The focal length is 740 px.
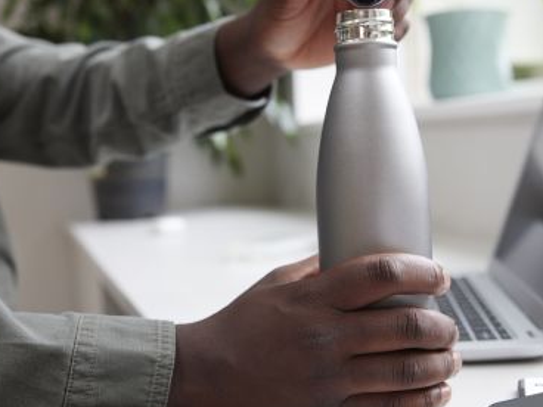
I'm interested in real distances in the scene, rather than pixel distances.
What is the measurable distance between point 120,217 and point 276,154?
548 millimetres

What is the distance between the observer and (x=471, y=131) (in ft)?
3.92

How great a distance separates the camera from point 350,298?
15.8 inches

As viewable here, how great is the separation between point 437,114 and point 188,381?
0.88 m

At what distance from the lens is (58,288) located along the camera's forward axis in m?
2.07

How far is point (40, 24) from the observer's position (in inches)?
70.4

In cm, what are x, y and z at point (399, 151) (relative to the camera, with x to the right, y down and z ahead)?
(7, -3, 40)

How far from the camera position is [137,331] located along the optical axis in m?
0.45

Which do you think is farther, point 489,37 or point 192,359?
point 489,37

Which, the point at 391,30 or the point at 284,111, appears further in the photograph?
the point at 284,111

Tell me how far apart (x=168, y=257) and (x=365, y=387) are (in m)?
0.72

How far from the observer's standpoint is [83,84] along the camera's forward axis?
102cm

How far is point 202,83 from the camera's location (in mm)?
871

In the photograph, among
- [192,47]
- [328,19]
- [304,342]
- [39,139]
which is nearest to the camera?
[304,342]

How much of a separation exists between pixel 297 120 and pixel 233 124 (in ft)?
2.79

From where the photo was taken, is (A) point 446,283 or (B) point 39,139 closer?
(A) point 446,283

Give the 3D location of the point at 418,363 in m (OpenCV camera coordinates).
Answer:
(0.08, 0.09, 0.40)

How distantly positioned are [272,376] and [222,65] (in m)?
0.52

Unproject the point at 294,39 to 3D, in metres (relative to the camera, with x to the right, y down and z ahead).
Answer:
(0.02, -0.16, 0.74)

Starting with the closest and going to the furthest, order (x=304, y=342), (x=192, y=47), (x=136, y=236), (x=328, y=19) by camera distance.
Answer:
1. (x=304, y=342)
2. (x=328, y=19)
3. (x=192, y=47)
4. (x=136, y=236)

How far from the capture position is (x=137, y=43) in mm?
955

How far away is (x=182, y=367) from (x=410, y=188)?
17cm

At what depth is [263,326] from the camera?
422 millimetres
